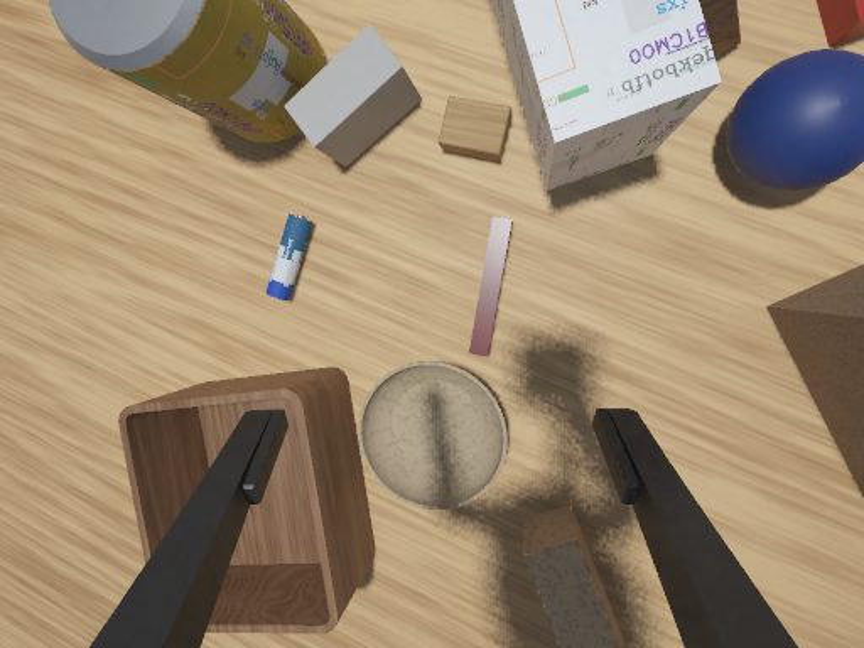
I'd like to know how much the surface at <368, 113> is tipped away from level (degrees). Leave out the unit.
90

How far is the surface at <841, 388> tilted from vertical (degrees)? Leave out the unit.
0

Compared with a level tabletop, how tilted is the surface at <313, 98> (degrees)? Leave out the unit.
0

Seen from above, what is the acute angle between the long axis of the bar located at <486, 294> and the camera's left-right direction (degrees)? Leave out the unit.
81

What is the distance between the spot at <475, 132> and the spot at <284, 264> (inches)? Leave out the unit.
5.1

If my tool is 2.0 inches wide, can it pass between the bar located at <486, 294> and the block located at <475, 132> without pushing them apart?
No

